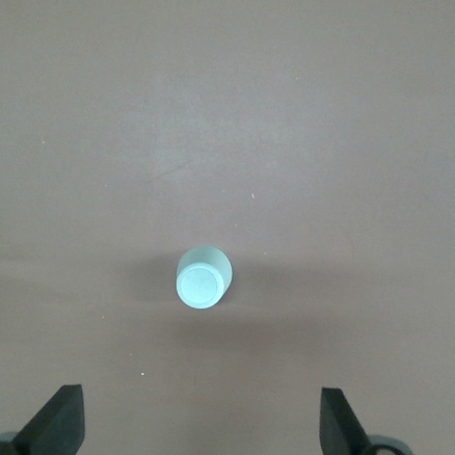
- What distance lies between the light blue cup @ (204, 267) and the tips of the gripper, in cm? Just the number.
= 31.1
